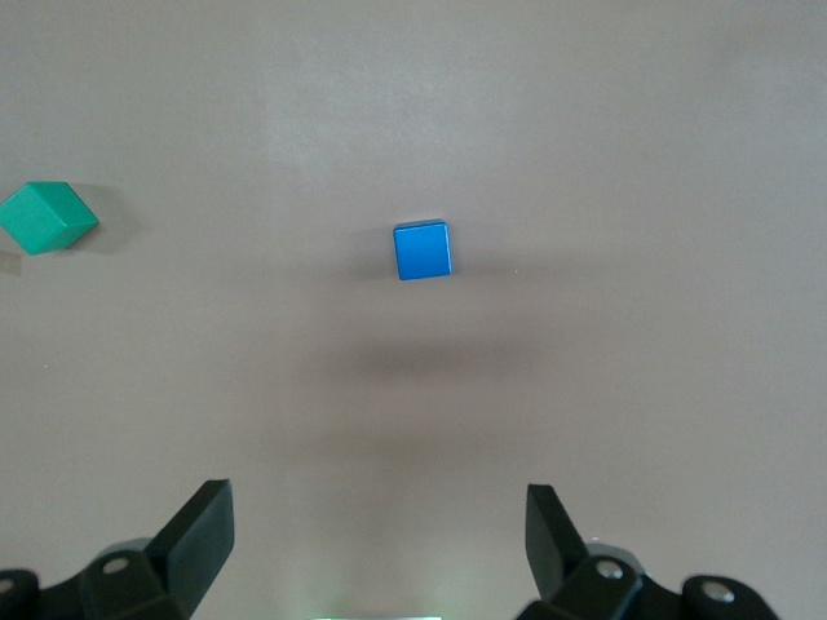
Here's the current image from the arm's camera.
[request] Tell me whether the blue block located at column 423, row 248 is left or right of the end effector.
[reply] right
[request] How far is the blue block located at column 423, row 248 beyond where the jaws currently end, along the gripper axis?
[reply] 12.4 in
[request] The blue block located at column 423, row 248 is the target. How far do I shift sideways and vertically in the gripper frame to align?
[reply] right 0.8 in, up 3.3 in
